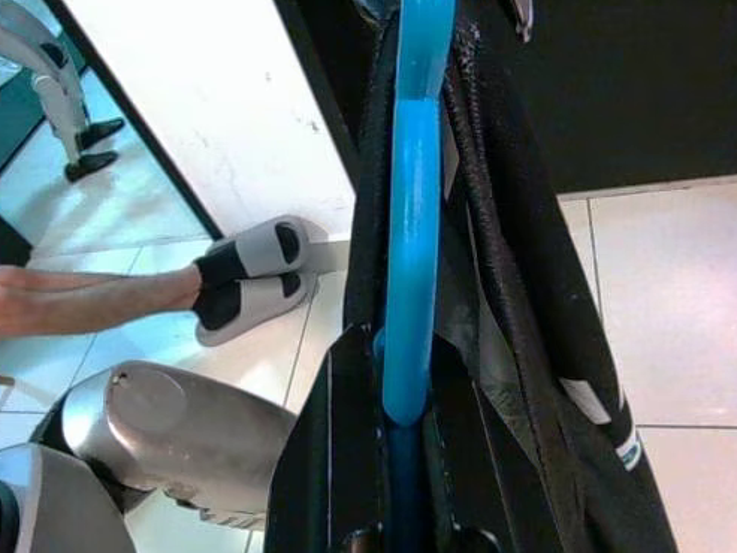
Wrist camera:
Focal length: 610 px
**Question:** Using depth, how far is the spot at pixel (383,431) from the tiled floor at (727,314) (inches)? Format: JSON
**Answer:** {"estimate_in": 39.8}

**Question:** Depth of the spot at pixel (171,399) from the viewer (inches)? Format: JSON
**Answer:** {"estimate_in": 14.3}

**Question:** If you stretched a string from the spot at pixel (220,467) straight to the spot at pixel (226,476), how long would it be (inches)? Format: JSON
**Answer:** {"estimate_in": 0.4}

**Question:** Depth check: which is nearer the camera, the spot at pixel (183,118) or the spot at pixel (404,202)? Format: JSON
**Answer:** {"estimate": "spot at pixel (404,202)"}

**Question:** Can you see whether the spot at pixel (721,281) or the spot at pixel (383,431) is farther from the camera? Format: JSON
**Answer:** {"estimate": "spot at pixel (721,281)"}

